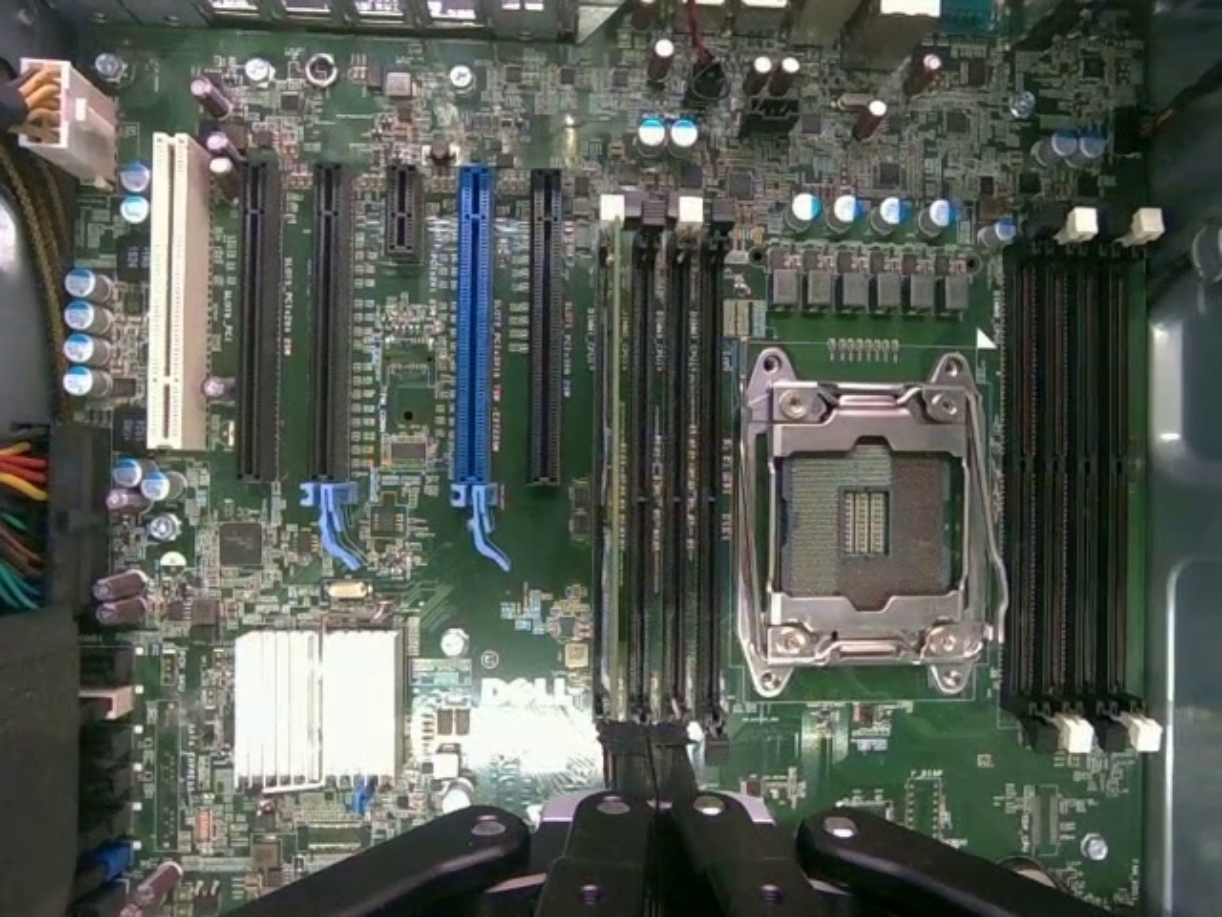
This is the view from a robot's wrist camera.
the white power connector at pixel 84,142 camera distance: 202 mm
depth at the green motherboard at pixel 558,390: 222 mm
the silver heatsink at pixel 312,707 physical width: 45 mm
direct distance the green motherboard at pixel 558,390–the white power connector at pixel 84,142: 145 mm
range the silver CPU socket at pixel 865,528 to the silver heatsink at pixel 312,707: 169 mm
